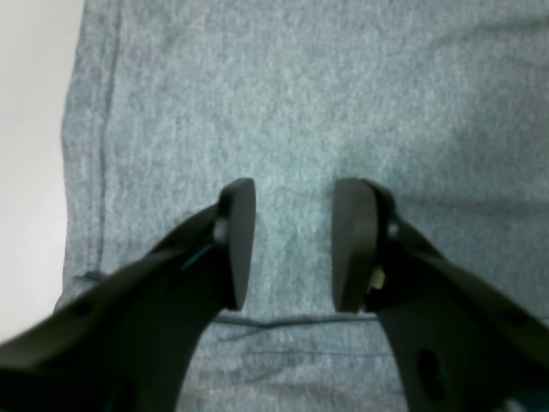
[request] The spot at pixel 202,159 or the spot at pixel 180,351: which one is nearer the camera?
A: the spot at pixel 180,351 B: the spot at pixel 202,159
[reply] A: the spot at pixel 180,351
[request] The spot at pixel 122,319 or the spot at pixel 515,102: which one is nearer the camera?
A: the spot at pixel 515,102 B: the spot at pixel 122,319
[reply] B: the spot at pixel 122,319
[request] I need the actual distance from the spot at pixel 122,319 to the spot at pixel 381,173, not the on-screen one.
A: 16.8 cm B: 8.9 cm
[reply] A: 16.8 cm
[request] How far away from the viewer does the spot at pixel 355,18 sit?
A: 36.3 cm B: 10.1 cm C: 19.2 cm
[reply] C: 19.2 cm
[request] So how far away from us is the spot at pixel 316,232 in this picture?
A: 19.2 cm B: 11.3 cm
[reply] A: 19.2 cm
